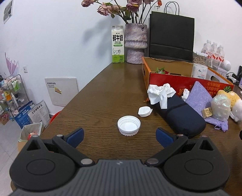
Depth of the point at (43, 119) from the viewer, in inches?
45.6 inches
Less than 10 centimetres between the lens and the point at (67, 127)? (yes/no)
no
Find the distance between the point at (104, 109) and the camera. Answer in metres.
0.270 metres
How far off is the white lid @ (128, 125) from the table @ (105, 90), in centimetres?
18.2 centimetres
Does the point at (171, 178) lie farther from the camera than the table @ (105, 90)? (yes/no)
no
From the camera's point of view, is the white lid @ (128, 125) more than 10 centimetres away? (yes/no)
yes
